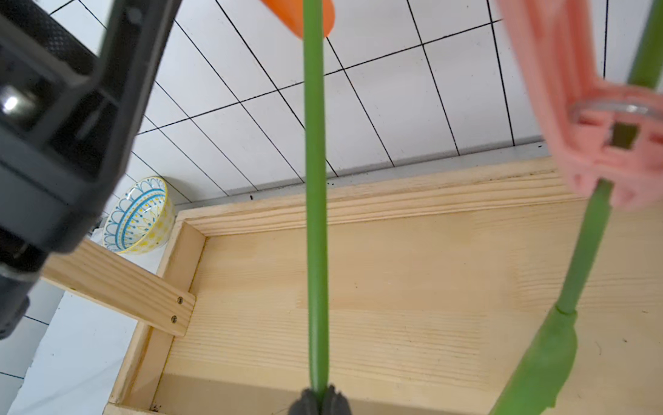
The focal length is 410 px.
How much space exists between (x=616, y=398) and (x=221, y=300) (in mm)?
388

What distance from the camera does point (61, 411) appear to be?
0.541 m

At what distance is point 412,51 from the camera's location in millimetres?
360

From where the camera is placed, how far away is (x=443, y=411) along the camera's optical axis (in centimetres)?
33.2

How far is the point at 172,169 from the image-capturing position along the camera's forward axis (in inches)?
23.13

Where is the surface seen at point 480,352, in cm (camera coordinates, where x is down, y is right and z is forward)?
(10.9, 12.0, 34.0)

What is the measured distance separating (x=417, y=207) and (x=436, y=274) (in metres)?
0.065

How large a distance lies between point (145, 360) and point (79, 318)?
0.237m

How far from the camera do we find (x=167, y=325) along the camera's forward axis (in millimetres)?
474

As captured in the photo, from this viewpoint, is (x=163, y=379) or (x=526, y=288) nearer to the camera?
(x=526, y=288)

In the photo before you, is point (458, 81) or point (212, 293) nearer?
point (458, 81)

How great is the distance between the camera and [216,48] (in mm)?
397

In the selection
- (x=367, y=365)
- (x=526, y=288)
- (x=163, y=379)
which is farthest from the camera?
(x=163, y=379)

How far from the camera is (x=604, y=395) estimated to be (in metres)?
0.292

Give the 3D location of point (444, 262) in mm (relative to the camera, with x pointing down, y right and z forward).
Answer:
(47, 106, 389)

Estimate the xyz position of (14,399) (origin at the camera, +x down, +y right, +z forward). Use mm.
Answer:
(283, -506, 643)

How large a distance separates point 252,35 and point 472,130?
24.0 centimetres

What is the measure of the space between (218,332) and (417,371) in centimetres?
23.6

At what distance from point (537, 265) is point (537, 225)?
0.115ft

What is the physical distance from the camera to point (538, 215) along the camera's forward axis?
370mm

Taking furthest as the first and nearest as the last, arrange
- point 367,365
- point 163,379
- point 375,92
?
1. point 163,379
2. point 375,92
3. point 367,365

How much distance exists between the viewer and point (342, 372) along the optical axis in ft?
1.262

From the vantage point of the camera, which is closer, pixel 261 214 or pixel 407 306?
pixel 407 306
